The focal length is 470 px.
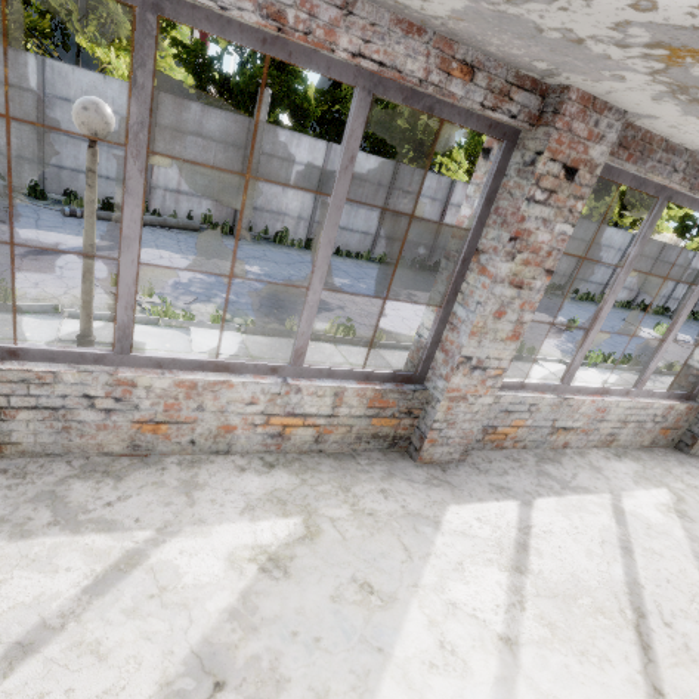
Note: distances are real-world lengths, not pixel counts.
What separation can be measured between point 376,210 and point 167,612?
18413 mm

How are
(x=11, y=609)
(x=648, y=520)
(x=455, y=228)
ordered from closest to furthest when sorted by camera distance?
(x=11, y=609) → (x=455, y=228) → (x=648, y=520)

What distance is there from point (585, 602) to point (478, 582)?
2.81ft

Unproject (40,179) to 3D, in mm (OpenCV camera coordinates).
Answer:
(-9059, -4928, 13930)

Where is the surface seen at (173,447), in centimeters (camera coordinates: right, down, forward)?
(-137, 77, 360)

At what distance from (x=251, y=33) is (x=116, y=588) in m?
3.19

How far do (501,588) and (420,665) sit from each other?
99cm

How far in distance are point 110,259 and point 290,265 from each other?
5603 millimetres

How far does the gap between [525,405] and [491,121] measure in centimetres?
279

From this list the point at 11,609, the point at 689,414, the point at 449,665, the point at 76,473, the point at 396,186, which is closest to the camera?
the point at 11,609

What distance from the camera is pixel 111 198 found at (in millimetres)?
14898

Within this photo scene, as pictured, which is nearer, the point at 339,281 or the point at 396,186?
the point at 339,281

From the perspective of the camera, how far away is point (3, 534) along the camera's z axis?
2614 millimetres

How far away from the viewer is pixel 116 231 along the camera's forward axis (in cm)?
1336

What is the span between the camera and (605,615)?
3.35m

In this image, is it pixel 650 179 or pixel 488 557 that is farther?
pixel 650 179

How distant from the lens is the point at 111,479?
10.6ft

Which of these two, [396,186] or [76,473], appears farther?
[396,186]

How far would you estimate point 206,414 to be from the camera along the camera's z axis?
3590mm

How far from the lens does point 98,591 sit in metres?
2.46

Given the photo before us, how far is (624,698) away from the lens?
2.76 m

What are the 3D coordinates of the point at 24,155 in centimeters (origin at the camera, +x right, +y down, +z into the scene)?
(-975, -574, 1427)

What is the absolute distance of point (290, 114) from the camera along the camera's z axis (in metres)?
21.6
